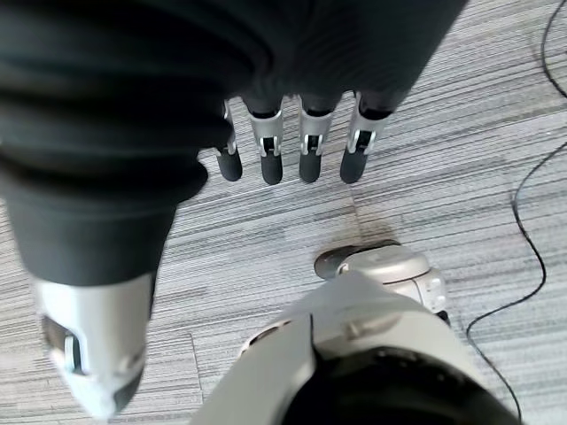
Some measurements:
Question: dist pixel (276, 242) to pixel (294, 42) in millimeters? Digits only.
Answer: 525

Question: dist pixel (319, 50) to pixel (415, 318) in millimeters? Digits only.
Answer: 120

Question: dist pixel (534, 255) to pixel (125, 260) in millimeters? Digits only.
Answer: 679

